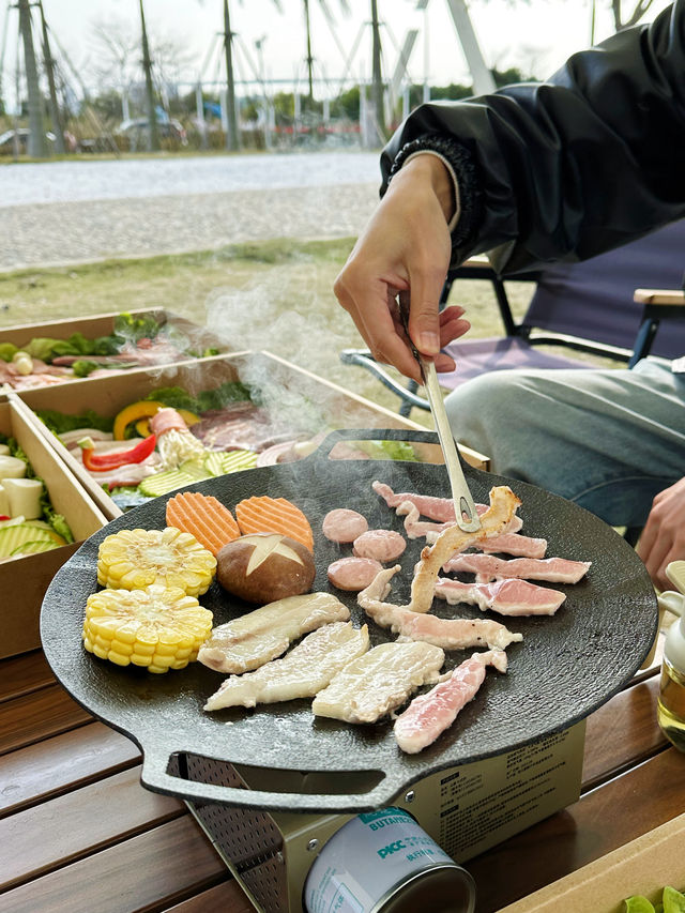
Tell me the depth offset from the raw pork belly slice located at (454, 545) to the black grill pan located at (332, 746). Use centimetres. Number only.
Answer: -9.9
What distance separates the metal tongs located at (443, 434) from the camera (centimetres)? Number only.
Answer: 63.7
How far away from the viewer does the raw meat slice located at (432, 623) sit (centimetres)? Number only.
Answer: 60.5
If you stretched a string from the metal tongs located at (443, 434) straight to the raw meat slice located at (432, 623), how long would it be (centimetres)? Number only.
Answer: 10.9
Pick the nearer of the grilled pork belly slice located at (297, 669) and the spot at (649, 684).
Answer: grilled pork belly slice located at (297, 669)
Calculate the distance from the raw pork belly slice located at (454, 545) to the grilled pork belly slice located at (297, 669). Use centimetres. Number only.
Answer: 11.7
